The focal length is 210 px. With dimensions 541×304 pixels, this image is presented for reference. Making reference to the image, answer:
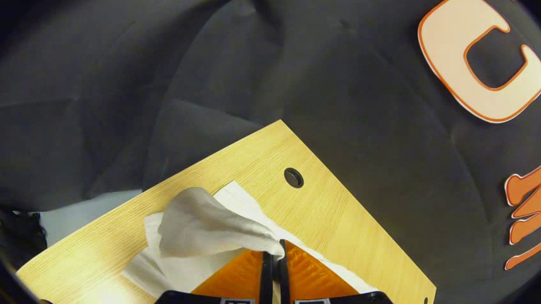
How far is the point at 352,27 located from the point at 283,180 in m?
0.437

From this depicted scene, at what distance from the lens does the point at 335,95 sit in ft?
1.533

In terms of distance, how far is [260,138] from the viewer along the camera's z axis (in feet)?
1.719

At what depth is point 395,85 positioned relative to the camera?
372 mm

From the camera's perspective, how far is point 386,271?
0.450m

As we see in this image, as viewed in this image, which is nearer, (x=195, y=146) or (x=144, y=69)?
(x=144, y=69)

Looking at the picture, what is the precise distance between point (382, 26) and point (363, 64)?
0.120 meters

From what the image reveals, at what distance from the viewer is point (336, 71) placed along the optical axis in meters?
0.430

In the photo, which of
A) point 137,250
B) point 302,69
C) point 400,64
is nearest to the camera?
point 137,250

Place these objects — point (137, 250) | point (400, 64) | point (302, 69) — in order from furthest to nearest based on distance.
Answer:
point (302, 69), point (400, 64), point (137, 250)

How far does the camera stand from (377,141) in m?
0.465

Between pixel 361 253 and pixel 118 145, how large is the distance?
2.528ft

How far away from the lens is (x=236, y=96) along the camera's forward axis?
543 millimetres

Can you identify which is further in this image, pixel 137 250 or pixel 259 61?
pixel 259 61

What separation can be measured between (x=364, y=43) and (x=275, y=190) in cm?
42.3

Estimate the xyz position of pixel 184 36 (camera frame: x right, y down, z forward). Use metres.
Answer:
(-0.191, -0.288, 0.354)

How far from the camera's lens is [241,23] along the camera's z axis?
0.403 m

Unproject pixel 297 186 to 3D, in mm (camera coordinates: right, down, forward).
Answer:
(67, 94, 486)

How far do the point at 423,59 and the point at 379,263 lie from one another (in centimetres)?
62.1

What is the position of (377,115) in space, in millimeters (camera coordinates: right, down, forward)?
(254, -101, 434)

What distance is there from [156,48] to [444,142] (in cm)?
69.0

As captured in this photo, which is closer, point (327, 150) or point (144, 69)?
point (144, 69)

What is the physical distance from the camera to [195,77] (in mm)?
464
